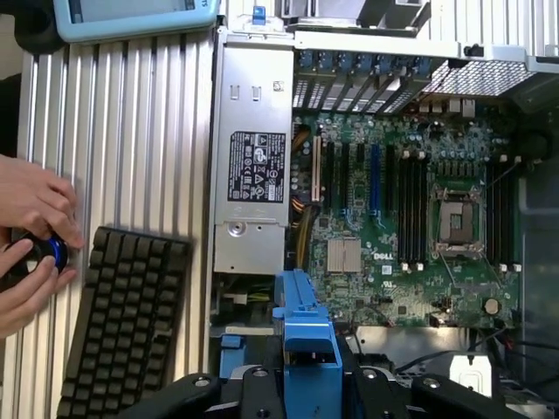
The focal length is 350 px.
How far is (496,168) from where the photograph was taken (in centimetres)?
47.5

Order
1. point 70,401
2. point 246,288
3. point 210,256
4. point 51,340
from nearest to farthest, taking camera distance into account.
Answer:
point 210,256 < point 246,288 < point 70,401 < point 51,340

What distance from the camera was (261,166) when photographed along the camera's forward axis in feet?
1.033

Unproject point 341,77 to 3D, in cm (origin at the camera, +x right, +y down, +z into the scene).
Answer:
(6.9, -14.9, 37.4)

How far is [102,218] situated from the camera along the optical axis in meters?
0.470

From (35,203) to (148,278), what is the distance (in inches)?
6.52

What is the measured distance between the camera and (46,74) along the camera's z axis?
0.482m

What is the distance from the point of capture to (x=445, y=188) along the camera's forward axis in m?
0.472

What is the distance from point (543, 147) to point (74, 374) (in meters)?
0.663

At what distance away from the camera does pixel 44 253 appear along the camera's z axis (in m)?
0.427

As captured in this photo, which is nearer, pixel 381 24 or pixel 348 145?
pixel 348 145

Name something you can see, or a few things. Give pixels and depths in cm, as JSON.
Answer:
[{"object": "keyboard", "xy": [122, 323], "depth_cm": 43.2}]

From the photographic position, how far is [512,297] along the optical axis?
46.9 centimetres

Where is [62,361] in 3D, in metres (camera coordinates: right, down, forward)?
(-0.293, 0.201, 0.460)

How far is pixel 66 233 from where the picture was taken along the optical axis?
17.49 inches

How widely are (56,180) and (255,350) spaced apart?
0.345 m

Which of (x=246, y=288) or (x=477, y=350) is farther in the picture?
(x=477, y=350)

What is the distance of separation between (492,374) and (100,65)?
63.5 cm
